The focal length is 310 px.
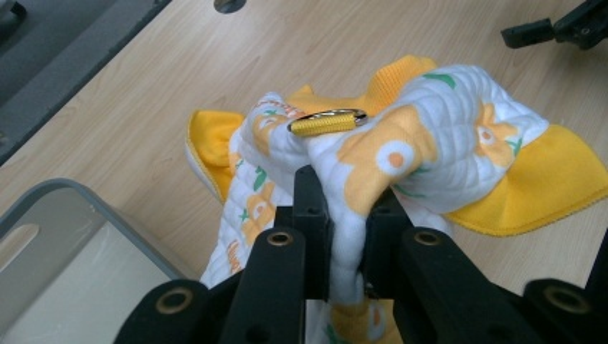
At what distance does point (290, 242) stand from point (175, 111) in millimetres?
367

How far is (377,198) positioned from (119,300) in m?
0.324

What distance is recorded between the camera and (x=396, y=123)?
0.088 meters

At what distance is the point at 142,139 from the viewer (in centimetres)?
37.7

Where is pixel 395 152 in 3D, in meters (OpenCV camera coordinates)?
(0.024, -0.005, 0.084)

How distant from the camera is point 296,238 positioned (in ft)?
0.235

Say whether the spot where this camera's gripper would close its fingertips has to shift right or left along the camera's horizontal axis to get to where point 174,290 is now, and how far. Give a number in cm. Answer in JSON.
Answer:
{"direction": "left", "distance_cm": 3.4}

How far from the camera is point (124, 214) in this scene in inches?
12.39

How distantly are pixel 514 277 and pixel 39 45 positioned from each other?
184.8 cm

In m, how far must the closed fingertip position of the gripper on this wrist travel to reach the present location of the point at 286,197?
0.038

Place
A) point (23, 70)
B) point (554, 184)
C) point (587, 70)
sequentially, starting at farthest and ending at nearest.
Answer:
point (23, 70), point (587, 70), point (554, 184)

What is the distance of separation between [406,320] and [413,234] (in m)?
0.020

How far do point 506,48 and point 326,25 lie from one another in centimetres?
22.0

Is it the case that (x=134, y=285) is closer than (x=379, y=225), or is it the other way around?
(x=379, y=225)

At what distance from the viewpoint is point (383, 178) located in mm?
83

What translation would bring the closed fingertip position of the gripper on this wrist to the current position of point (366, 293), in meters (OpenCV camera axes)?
(0.007, 0.026, -0.028)

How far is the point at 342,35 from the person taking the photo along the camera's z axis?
40.2cm

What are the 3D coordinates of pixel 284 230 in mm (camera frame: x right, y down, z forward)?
(-5, 14, 75)

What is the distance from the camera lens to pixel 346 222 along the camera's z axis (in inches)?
3.24

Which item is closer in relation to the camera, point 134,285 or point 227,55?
point 134,285

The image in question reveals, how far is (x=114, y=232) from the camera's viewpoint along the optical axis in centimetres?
33.3

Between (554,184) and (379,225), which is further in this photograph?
(554,184)

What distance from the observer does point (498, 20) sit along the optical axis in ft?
1.248

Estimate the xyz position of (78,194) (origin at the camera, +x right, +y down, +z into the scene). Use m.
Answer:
(-0.204, 0.020, 0.279)

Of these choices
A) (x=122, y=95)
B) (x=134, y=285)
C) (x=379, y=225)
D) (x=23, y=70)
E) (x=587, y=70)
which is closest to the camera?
(x=379, y=225)

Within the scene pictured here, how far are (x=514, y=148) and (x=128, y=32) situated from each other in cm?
159.2

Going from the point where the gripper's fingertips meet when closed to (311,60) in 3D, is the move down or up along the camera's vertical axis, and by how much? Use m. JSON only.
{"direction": "up", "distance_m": 0.148}
